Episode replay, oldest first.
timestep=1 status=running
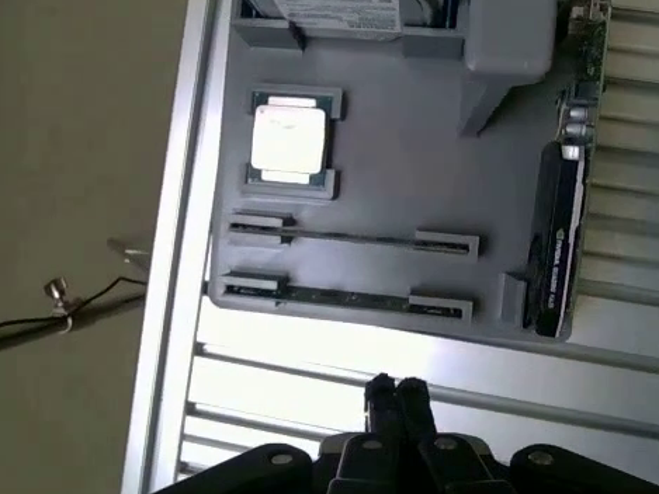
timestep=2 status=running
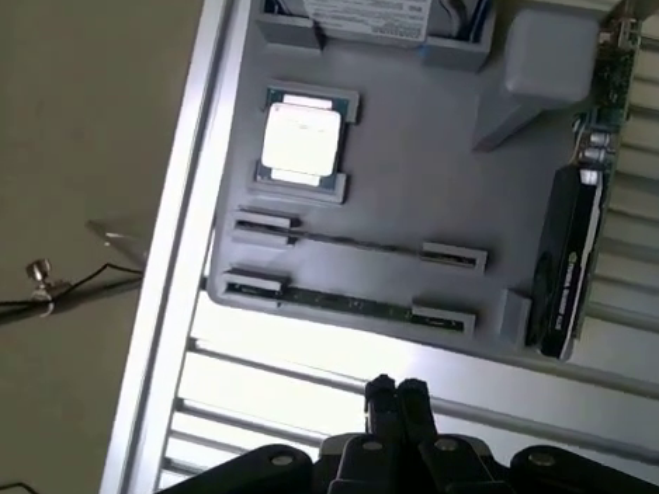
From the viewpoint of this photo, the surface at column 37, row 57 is 126.5 centimeters away.
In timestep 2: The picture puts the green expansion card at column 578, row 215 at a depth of 24.2 centimeters.
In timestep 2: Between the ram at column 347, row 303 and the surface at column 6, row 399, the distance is 126.5 centimeters.
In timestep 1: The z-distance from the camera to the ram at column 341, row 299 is 32.7 centimeters.
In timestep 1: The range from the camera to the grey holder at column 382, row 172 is 32.3 centimeters.
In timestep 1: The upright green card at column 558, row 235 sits 24.3 centimeters from the camera.
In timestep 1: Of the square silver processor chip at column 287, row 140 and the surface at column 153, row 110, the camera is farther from the surface at column 153, row 110.
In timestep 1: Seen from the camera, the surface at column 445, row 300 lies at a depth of 30.1 centimeters.
